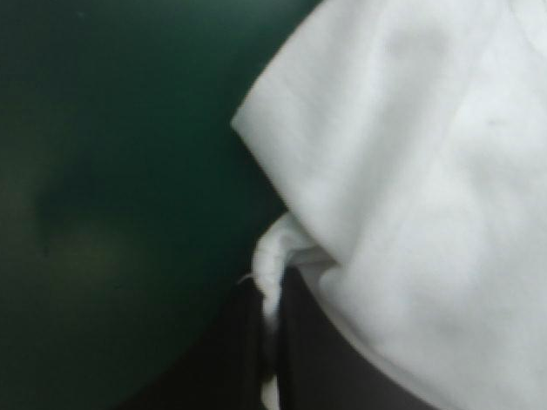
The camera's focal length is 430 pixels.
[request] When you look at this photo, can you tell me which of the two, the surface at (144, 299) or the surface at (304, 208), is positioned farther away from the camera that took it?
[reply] surface at (144, 299)
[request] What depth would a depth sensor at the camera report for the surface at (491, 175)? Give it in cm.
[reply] 10.0
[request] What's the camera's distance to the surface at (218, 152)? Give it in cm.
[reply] 10.7
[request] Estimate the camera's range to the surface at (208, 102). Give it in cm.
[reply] 10.2
